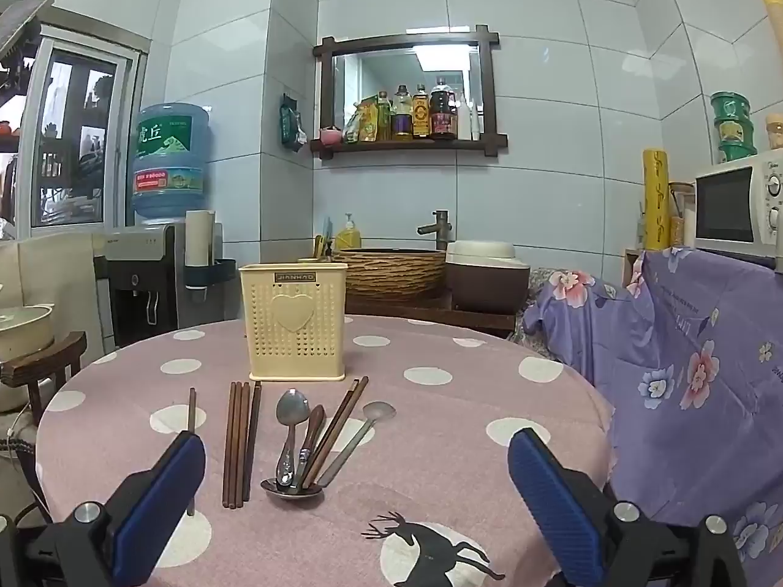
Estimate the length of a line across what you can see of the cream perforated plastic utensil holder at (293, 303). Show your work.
Actual size ~ 13.3 cm
Edge pixels: (245, 321), (343, 321)
Apparent size = 343 - 245 = 98 px
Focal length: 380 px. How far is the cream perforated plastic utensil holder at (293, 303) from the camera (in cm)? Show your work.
Distance from the camera = focal length * actual size / apparent size = 380 * 13.3 / 98 = 51.6 cm
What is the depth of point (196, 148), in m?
1.07
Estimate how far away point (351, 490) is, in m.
0.28
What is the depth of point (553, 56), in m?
1.07
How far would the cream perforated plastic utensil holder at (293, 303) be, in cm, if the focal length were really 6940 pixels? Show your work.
Distance from the camera = focal length * actual size / apparent size = 6940 * 13.3 / 98 = 941.9 cm
